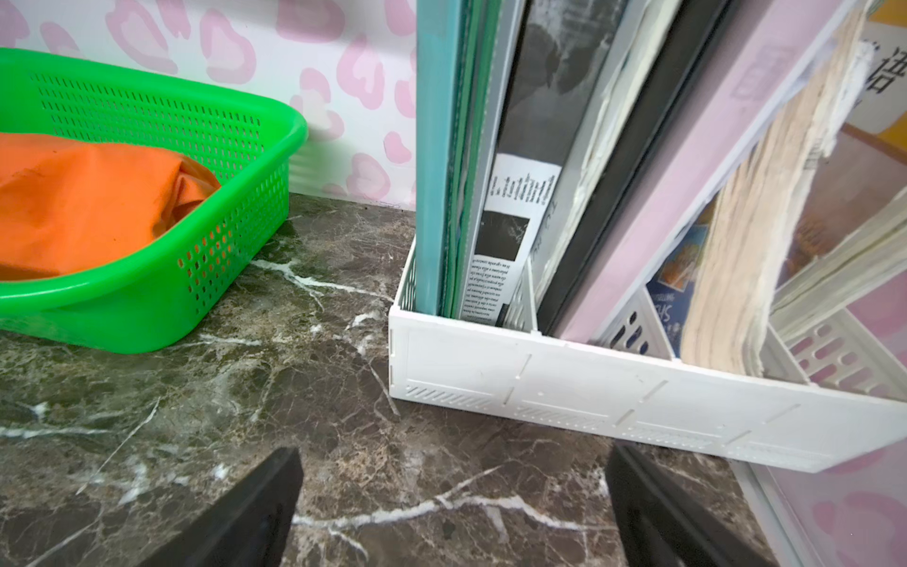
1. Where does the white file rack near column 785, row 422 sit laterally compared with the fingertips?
21.0 centimeters right
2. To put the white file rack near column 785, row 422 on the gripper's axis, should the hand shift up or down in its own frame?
down
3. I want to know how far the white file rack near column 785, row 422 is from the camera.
19.9 centimeters
